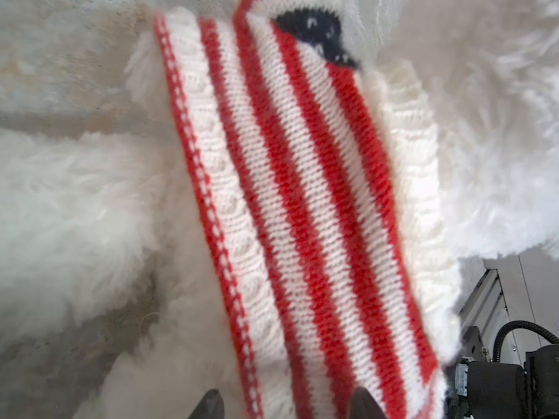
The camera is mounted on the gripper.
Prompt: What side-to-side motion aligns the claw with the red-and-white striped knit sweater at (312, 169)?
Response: 10 mm right

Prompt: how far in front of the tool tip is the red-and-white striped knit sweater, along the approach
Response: ~34 mm

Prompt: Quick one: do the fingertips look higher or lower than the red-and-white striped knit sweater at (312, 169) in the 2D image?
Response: lower

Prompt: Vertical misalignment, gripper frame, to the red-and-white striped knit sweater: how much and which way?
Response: 58 mm up

